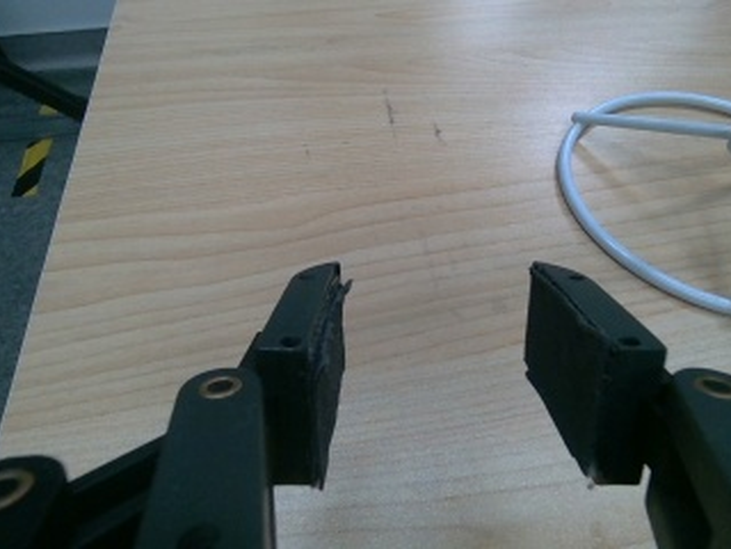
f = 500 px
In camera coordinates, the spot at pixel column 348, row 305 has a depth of 7 inches.
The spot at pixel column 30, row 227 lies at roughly 42 inches from the camera.
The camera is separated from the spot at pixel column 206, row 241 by 8 inches.
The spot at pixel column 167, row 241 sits 8 inches from the camera.
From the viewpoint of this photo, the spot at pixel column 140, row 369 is 7 inches away.
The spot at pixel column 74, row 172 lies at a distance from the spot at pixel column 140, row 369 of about 4 inches.
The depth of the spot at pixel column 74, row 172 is 9 inches.
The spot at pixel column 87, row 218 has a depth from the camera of 8 inches.
